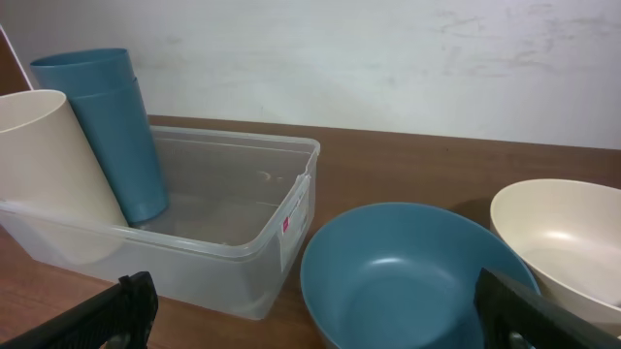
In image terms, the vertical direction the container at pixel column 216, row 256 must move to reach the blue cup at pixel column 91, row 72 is up.
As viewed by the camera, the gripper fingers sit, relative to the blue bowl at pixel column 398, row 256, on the left.
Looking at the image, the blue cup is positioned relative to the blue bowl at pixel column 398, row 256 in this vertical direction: up.
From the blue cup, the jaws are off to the right as seen in the photo.
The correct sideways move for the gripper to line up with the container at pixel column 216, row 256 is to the left.
